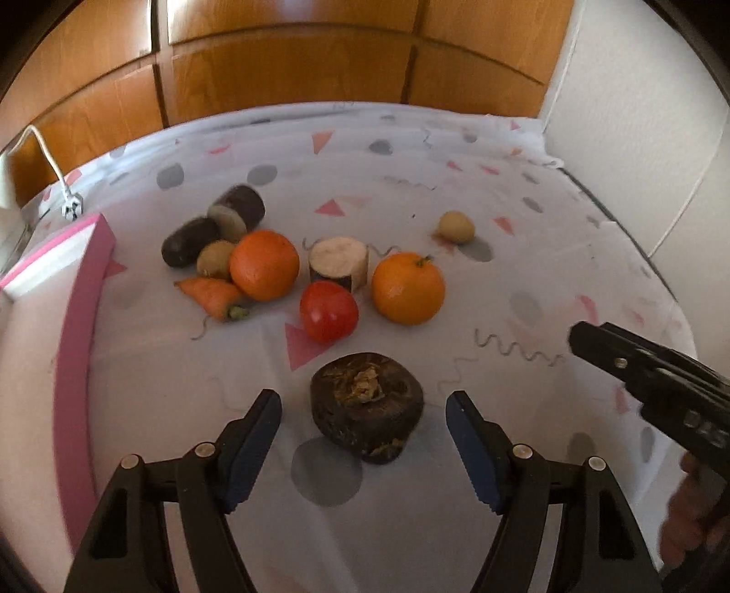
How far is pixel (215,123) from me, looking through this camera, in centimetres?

28

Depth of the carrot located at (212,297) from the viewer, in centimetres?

13

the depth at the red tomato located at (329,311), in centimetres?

13

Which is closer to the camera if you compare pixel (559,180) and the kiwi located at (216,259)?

kiwi located at (216,259)

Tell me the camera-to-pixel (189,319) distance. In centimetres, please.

14

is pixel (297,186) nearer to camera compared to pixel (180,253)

No.

